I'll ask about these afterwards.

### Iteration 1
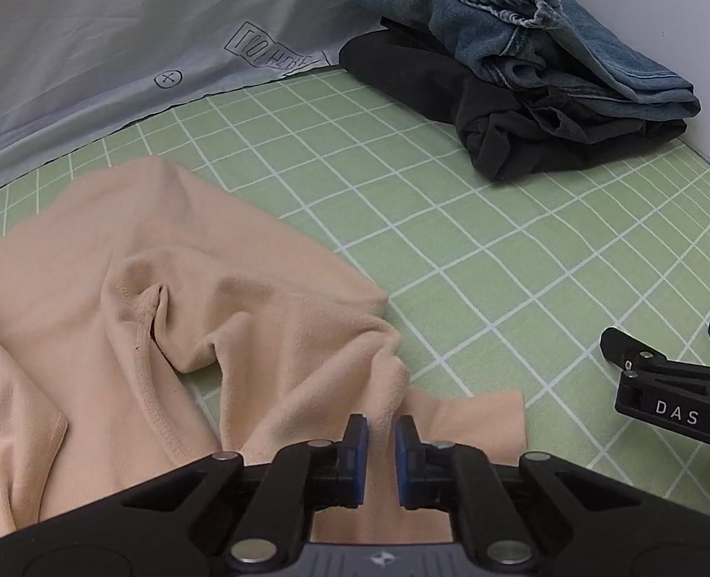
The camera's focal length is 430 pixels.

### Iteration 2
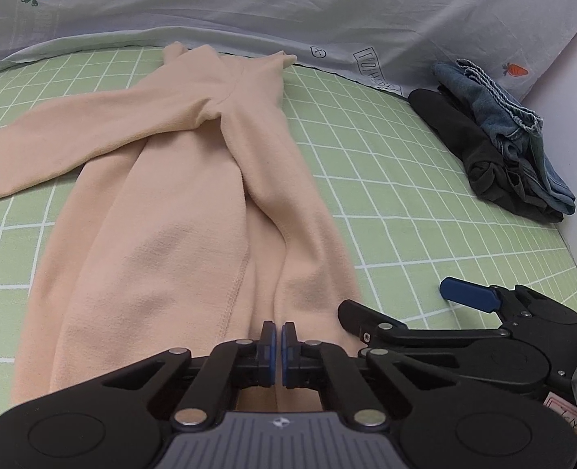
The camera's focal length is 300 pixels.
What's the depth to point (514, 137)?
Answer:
31.0 centimetres.
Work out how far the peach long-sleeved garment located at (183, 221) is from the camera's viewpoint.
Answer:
15.9 centimetres.
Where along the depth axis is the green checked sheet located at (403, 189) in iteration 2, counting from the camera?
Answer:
29.4 centimetres.
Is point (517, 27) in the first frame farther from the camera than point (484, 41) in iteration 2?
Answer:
No.
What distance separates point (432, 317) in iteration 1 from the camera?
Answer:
22.9 centimetres.
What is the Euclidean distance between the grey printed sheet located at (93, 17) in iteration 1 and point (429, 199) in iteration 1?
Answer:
35.6 centimetres.
